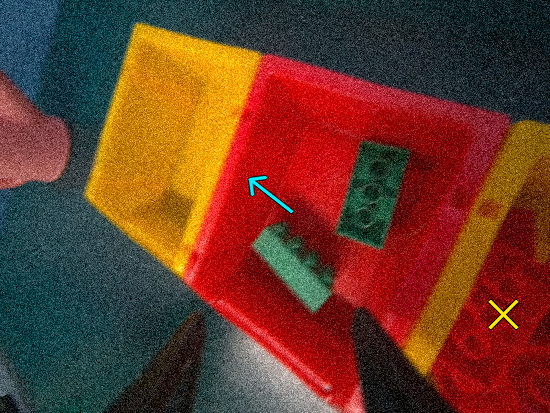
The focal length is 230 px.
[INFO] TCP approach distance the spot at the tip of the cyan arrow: 91mm.
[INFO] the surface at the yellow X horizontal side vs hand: Right.
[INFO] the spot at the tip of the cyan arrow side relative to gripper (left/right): Left.
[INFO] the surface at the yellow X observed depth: 109mm.
